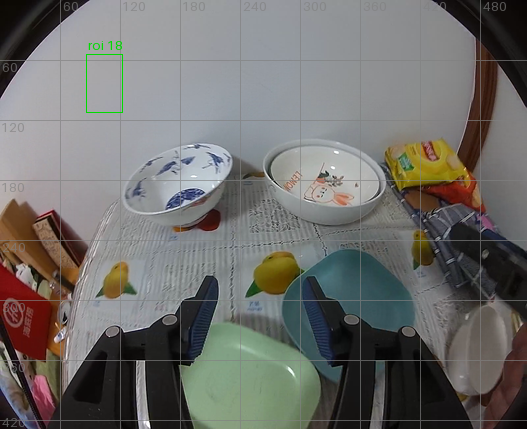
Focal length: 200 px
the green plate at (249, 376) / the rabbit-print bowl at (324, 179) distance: 332 mm
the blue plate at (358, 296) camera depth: 216 mm
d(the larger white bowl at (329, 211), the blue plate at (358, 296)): 113 mm
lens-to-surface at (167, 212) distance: 230 mm
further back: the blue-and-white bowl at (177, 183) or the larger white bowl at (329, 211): the blue-and-white bowl
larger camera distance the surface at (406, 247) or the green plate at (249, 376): the surface at (406, 247)
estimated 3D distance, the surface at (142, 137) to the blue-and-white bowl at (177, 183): 125 mm
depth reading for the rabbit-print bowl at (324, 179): 355 mm
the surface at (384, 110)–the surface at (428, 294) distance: 361 mm
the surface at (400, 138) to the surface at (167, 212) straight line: 499 mm
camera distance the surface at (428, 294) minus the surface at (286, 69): -59 mm
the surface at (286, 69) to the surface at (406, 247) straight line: 353 mm
